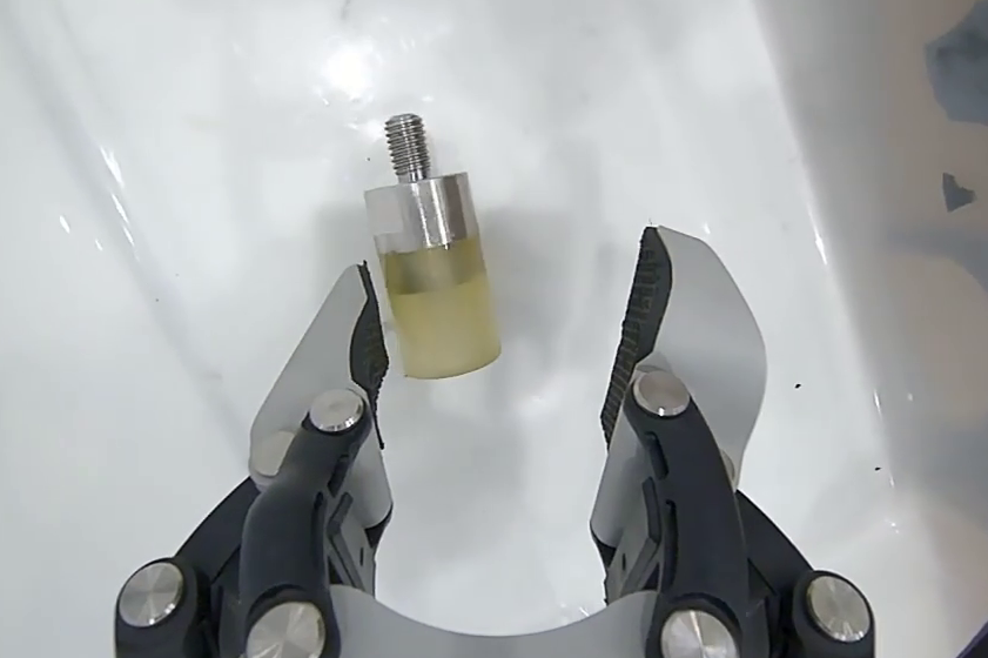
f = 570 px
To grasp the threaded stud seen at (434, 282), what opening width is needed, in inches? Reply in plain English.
Edge to edge, the threaded stud seen at (434, 282) spans 1 inch.
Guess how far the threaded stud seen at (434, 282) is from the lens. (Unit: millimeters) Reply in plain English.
From where the picture was taken, the threaded stud seen at (434, 282) is about 123 millimeters away.
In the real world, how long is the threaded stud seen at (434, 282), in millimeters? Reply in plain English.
The actual length of the threaded stud seen at (434, 282) is close to 62 millimeters.
